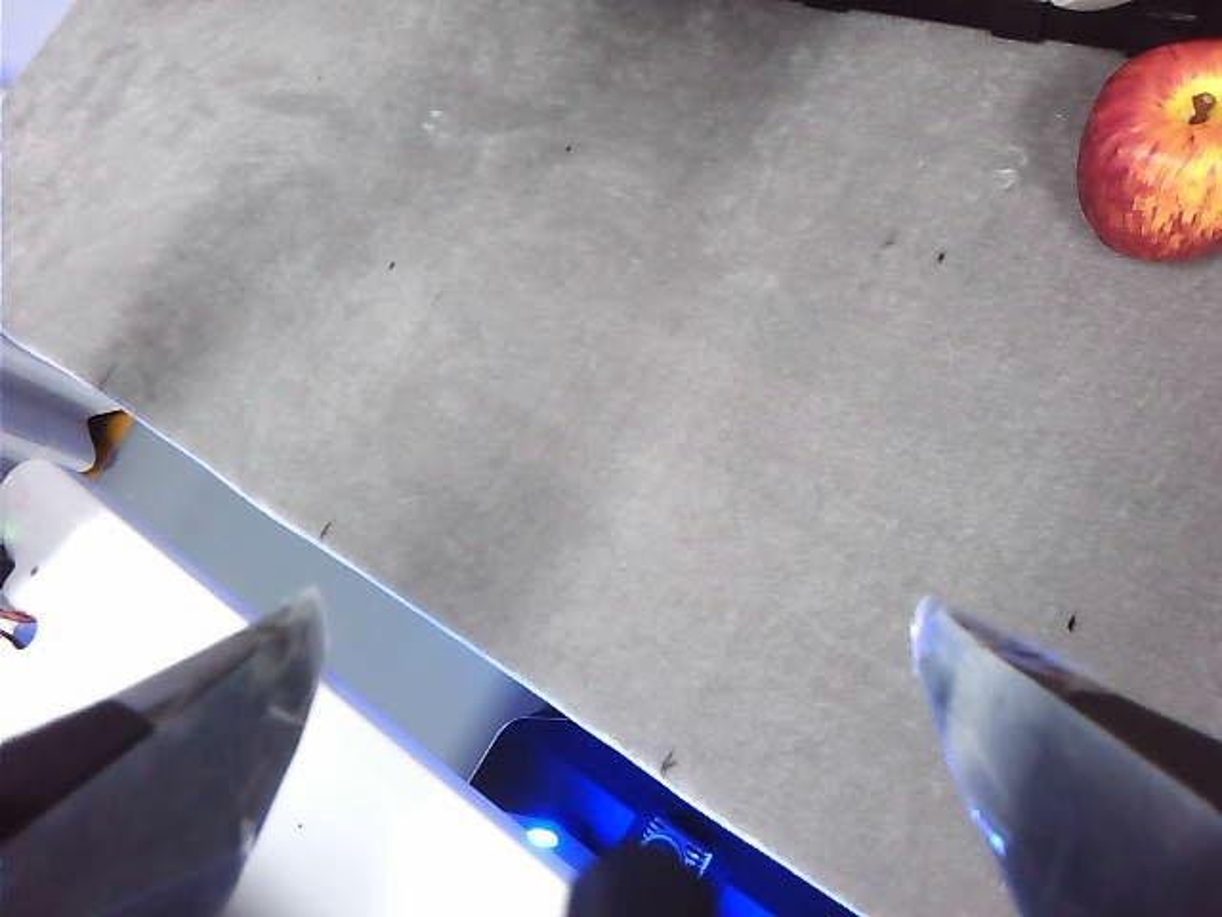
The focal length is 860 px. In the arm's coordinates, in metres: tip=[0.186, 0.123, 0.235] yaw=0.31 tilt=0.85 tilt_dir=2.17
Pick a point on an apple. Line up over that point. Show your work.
Apple: pixel (1152, 138)
Where the gripper would land: (805, 764)
Gap right in the image ~ 0.147 m
Gap up in the image ~ 0.199 m
Image right, in the arm's axes = (cos(yaw), sin(yaw)) = (cos(0.31), sin(0.31)) = (0.952, 0.305)
Image up, in the arm's axes = (-sin(yaw), cos(yaw)) = (-0.305, 0.952)
Move = gap right * image right + gap up * image up = 0.147 * (0.952, 0.305) + 0.199 * (-0.305, 0.952) = (0.079, 0.234) m
New position = tip + move = (0.186, 0.123) + (0.079, 0.234) = (0.265, 0.357) m
Length of the move = sqrt(0.079**2 + 0.234**2) = 0.247 m
Already lined up (within 0.02 m)? 0.247 >= 0.02, so no
